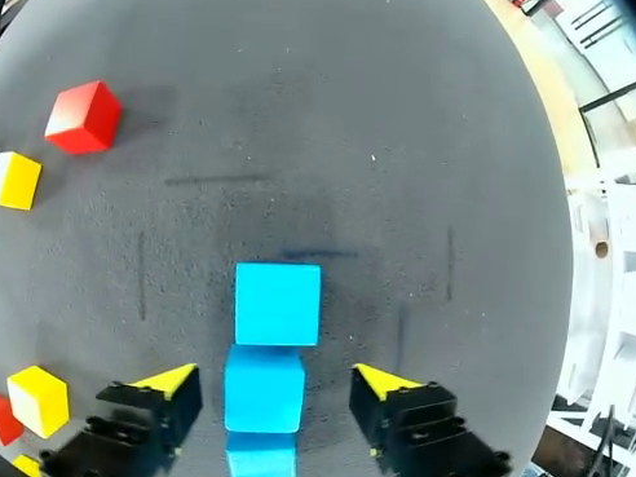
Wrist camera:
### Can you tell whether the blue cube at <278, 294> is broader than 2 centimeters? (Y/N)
Y

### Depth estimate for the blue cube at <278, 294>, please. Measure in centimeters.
about 9.7 centimeters

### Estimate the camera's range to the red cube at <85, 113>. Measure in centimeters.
about 8.8 centimeters

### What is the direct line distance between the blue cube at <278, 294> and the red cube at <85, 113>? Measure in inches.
about 5.0 inches

